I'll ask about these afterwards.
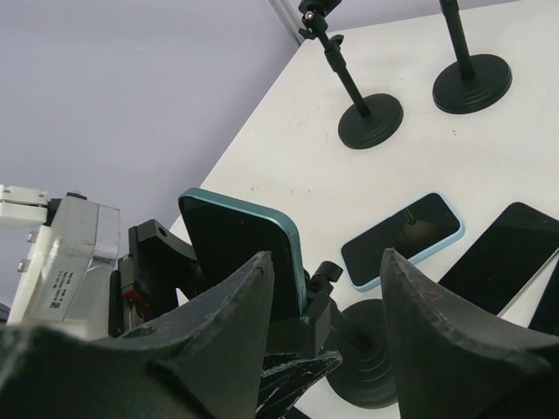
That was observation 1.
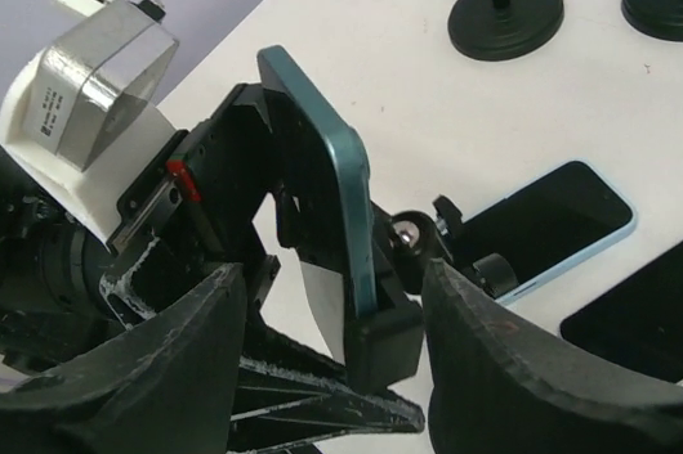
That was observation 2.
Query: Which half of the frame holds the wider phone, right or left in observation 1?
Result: right
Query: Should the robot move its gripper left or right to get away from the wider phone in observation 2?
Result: left
